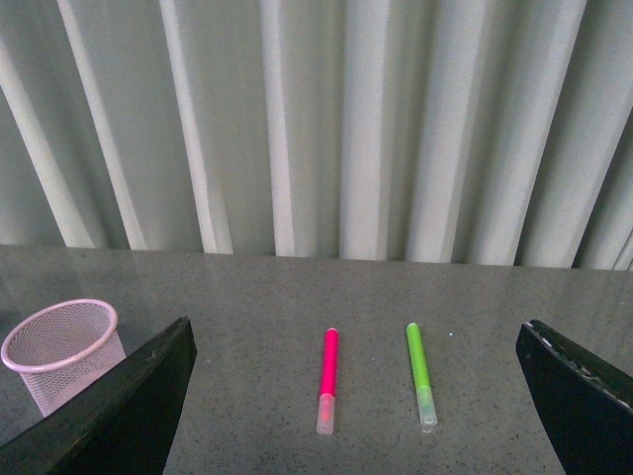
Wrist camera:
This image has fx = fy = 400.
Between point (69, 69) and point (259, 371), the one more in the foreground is point (259, 371).
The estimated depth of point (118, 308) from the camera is 54.3 cm.
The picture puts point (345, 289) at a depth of 57.6 cm.
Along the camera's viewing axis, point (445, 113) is 52.7 cm out.
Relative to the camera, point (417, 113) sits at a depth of 56.1 cm.
